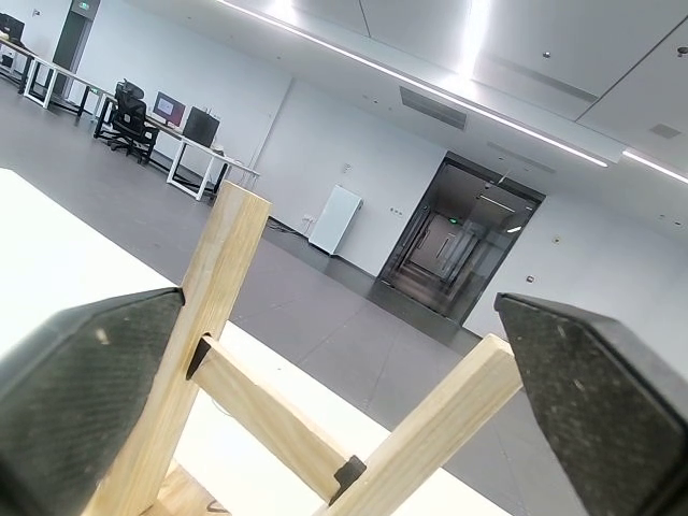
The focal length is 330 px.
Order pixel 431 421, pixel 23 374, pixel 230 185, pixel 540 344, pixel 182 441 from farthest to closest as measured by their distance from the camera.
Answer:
pixel 182 441 → pixel 230 185 → pixel 431 421 → pixel 540 344 → pixel 23 374

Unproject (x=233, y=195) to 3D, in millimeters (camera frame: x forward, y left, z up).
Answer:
(187, 62, 47)

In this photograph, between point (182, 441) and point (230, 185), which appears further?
point (182, 441)

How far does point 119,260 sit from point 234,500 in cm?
44.5

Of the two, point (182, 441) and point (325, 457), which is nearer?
point (325, 457)

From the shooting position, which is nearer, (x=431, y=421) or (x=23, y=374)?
(x=23, y=374)

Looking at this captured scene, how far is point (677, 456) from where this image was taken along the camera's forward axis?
0.143ft

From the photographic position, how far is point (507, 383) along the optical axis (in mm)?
139

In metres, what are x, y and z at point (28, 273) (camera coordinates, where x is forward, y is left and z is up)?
(0.395, 0.383, 0.004)

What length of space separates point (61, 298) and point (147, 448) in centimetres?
30.5

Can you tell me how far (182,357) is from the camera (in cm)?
18.8

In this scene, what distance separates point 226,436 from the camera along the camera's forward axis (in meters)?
0.322

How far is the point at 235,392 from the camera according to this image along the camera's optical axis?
186 millimetres

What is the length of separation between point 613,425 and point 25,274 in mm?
545

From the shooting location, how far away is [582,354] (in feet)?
0.201

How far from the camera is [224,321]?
0.705ft

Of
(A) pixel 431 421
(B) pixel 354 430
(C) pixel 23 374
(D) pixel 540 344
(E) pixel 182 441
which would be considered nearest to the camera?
(C) pixel 23 374

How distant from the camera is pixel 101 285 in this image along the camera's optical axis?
1.485ft

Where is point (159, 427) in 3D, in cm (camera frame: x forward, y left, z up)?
(19.1, 10.7, -8.8)

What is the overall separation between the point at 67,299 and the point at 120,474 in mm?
300

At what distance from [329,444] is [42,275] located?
1.468ft

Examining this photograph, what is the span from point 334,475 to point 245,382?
6.8 centimetres

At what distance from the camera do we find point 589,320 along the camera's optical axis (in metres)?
0.062
